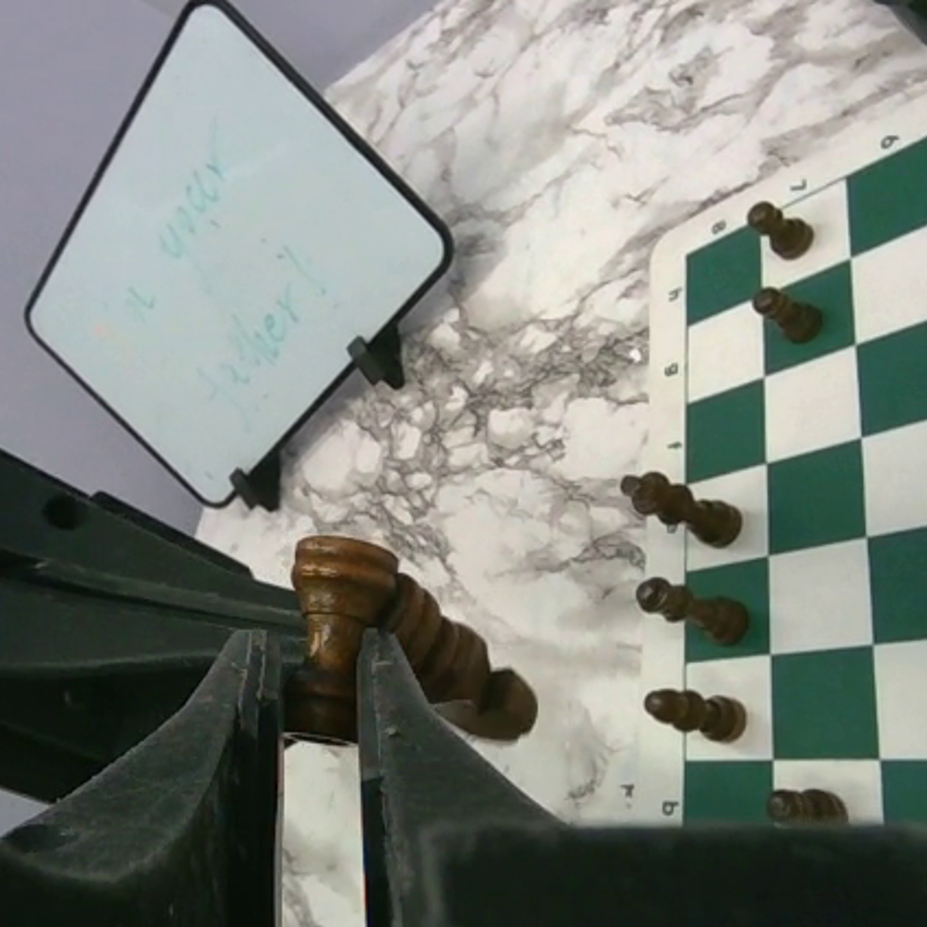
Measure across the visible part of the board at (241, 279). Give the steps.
Actual size ≈ 20.6 cm
Edges: (110, 151), (342, 377)
Size in pixels = √((342 - 110)² + (377 - 151)²) = 324 px
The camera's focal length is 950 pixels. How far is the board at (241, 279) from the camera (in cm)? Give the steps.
Depth = focal length · actual size / size in pixels = 950 · 20.6 / 324 = 60.4 cm
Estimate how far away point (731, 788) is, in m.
0.338
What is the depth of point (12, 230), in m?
0.781
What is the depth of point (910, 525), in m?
0.309
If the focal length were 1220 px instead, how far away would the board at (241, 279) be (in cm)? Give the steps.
Depth = focal length · actual size / size in pixels = 1220 · 20.6 / 324 = 77.6 cm
